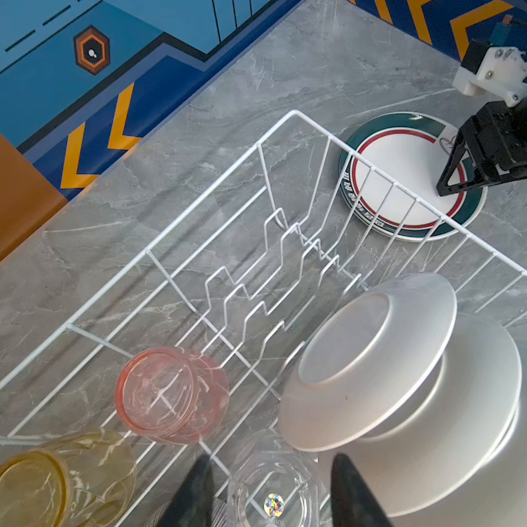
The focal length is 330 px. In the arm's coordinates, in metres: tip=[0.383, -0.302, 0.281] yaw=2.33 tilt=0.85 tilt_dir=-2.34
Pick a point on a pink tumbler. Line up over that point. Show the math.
Pink tumbler: pixel (172, 386)
Going straight down, the gripper lands at: (279, 448)
Error right in the picture ≈ -0.081 m
Error up in the picture ≈ 0.041 m
Picture right, in the arm's axes = (cos(yaw), sin(yaw)) = (cos(2.33), sin(2.33)) = (-0.688, 0.725)
Picture up, in the arm's axes = (-sin(yaw), cos(yaw)) = (-0.725, -0.688)
Move = error right * picture right + error up * picture up = -0.081 * (-0.688, 0.725) + 0.041 * (-0.725, -0.688) = (0.026, -0.087) m
New position = tip + move = (0.383, -0.302) + (0.026, -0.087) = (0.409, -0.389) m
Length of the move = sqrt(0.026^2 + (-0.087)^2) = 0.091 m
Already lined up (within 0.02 m)? 0.091 >= 0.02, so no
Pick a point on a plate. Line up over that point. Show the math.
Plate: pixel (397, 141)
Going straight down, the gripper lands at: (279, 448)
Error right in the picture ≈ 0.161 m
Error up in the picture ≈ 0.347 m
Picture right, in the arm's axes = (cos(yaw), sin(yaw)) = (cos(2.33), sin(2.33)) = (-0.688, 0.725)
Picture up, in the arm's axes = (-sin(yaw), cos(yaw)) = (-0.725, -0.688)
Move = error right * picture right + error up * picture up = 0.161 * (-0.688, 0.725) + 0.347 * (-0.725, -0.688) = (-0.362, -0.122) m
New position = tip + move = (0.383, -0.302) + (-0.362, -0.122) = (0.021, -0.424) m
Length of the move = sqrt((-0.362)^2 + (-0.122)^2) = 0.382 m
Already lined up (within 0.02 m)? 0.382 >= 0.02, so no
